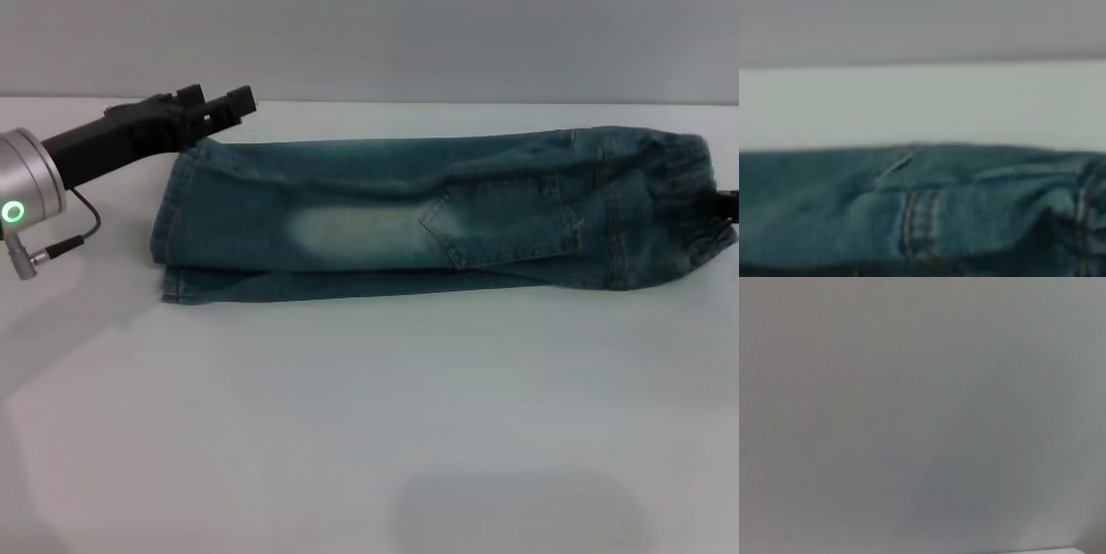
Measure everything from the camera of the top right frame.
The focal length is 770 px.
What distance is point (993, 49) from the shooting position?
0.380 meters

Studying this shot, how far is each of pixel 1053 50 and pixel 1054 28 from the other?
0.013 metres

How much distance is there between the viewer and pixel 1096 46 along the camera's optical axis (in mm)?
360

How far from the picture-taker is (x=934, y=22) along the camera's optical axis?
37.8 centimetres

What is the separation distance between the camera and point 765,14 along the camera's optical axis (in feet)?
1.345

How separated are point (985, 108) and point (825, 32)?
0.103 meters

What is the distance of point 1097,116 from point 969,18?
0.081 meters

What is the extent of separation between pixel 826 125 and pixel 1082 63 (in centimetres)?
12.9

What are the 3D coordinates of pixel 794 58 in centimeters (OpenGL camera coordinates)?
(-7.1, 4.4, -43.0)

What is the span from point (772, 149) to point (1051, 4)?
15.3cm

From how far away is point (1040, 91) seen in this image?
1.166 feet

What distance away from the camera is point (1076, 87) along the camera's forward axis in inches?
13.75

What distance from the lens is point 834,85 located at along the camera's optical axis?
409 millimetres

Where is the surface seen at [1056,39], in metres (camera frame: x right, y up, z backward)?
(0.064, 0.047, -0.364)

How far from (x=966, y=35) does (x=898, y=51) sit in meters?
0.042

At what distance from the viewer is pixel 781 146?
387 millimetres

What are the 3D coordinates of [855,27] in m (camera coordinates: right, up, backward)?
(-0.034, 0.057, -0.397)

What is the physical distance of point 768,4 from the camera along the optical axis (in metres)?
0.403
